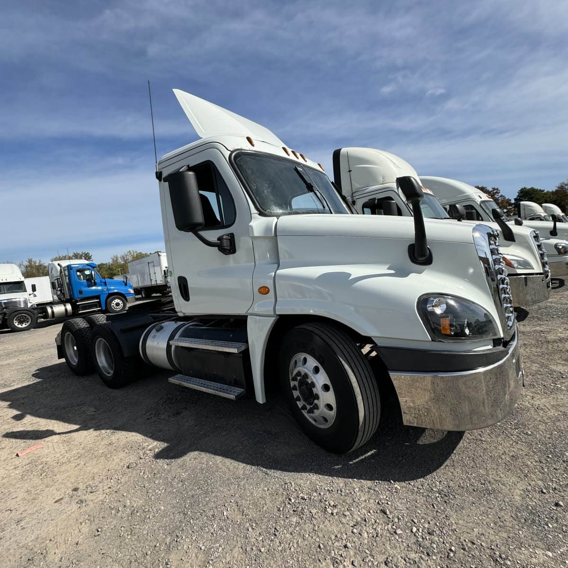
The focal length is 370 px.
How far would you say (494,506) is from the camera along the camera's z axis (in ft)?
6.97

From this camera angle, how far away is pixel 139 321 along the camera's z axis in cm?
507

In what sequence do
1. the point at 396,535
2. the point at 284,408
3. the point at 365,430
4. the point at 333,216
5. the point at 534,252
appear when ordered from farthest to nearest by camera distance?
the point at 534,252, the point at 284,408, the point at 333,216, the point at 365,430, the point at 396,535

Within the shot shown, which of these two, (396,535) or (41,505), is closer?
(396,535)

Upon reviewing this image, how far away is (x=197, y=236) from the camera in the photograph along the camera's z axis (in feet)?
10.9

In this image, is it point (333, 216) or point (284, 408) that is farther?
point (284, 408)

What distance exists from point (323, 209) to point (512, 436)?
94.8 inches

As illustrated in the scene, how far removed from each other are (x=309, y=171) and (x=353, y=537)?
324cm

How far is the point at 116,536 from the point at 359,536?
1445 mm

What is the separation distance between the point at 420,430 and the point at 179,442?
2065mm

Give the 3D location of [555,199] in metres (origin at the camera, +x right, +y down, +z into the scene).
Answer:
(32.75, -10.23, 44.91)

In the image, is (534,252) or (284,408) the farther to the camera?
(534,252)

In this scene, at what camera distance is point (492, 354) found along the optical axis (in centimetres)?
226

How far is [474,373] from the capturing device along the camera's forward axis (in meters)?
2.20

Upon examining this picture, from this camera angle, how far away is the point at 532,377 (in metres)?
3.88

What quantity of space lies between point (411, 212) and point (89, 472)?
6369mm

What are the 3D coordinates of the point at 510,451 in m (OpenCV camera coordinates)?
(1.59, 1.18, 2.62)

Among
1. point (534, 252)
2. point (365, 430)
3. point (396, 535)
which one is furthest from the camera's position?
point (534, 252)

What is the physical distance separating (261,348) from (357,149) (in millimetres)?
6493

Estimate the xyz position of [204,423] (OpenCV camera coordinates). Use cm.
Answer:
(-76, 134, 358)

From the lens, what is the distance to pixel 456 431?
2.96 meters

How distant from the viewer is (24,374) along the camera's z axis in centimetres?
668

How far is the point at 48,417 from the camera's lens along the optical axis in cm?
430
